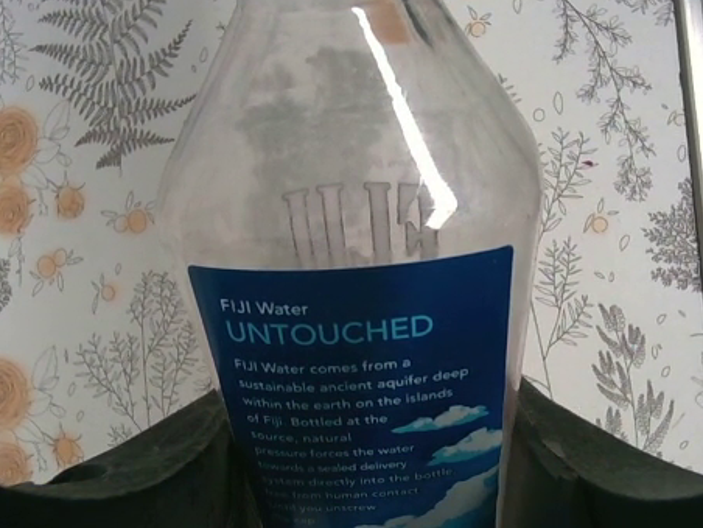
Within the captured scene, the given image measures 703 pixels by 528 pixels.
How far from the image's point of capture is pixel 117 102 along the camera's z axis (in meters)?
0.354

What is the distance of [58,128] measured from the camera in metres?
0.361

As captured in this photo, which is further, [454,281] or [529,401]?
[529,401]

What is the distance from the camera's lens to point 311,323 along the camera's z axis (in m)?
0.075

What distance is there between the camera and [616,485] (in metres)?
0.065

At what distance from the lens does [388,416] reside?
3.25 inches

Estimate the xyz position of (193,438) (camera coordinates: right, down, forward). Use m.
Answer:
(-0.023, 0.026, 0.090)

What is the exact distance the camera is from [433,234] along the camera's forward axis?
72mm

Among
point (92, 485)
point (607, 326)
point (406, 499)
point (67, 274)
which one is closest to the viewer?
point (92, 485)

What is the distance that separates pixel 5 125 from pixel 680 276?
1.251 feet

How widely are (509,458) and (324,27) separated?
0.226 feet

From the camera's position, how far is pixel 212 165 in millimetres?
78

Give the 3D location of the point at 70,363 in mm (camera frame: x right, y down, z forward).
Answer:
(-157, 56, 344)

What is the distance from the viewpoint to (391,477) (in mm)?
89

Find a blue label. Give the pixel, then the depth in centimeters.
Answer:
(367,282), 7.2 centimeters

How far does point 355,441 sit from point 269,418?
1.2cm

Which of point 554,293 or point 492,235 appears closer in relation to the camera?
point 492,235

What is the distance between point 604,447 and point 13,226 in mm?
364
